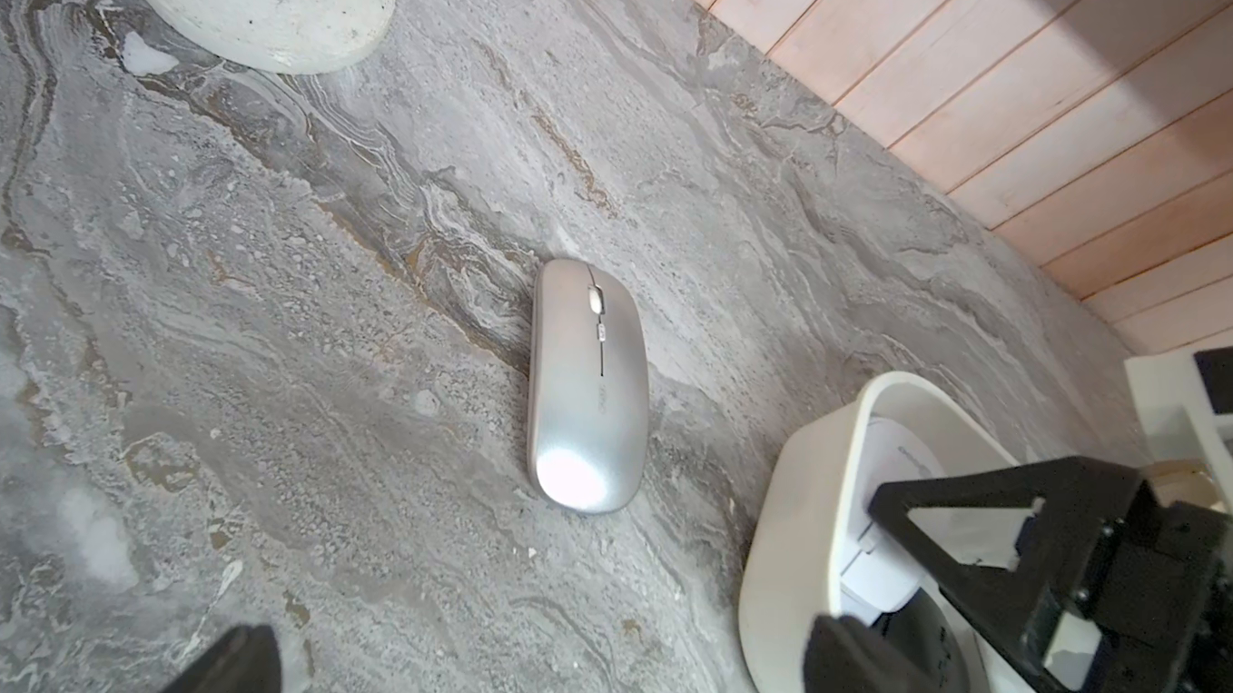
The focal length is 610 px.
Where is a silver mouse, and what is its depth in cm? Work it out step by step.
Pixel: (591, 367)
Endpoints: (586, 512), (590, 266)
Size in the image = √((590 − 586)² + (512 − 266)²) = 246 px
Physical size ≈ 10.3 cm
Depth = focal length × physical size / size in the image = 610 × 10.3 / 246 = 25.5 cm
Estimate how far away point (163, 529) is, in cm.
19.3
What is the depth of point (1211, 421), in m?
0.20
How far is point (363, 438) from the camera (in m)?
0.23
